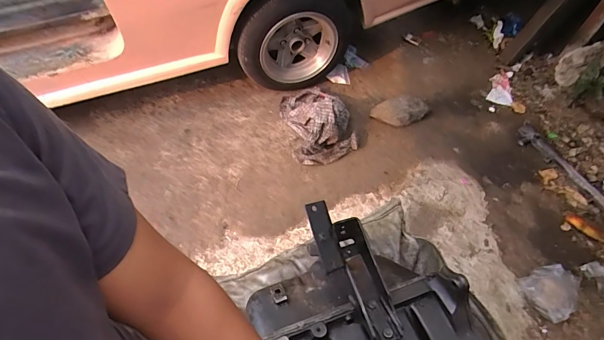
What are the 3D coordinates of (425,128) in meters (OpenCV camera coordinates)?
(0.559, -0.186, 1.665)

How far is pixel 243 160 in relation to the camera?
1546mm

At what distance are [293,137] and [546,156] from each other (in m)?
1.06

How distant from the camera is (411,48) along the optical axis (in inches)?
76.80

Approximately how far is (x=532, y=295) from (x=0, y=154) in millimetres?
1482

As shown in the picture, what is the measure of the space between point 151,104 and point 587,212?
1.89 metres

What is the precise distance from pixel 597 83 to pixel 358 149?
1022mm

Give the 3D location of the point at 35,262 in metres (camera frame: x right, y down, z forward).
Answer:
(-0.140, 0.048, 0.193)

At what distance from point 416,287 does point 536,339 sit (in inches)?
36.76

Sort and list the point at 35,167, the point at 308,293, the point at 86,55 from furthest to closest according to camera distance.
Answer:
the point at 86,55, the point at 308,293, the point at 35,167

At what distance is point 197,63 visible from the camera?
148.8 centimetres

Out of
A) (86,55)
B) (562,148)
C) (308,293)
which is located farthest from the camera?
(562,148)

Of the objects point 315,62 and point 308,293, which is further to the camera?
point 315,62

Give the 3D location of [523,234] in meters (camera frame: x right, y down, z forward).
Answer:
(0.853, 0.248, 1.414)

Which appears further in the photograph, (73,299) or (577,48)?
(577,48)

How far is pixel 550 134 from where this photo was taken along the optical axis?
1.61 metres

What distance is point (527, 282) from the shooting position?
125.9 centimetres

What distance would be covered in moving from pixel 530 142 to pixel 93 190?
1.71 meters

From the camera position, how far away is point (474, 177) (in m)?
1.54

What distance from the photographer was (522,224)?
4.708 feet

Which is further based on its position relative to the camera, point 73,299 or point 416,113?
point 416,113

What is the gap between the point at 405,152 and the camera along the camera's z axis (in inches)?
61.75

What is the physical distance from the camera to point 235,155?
155.7 centimetres
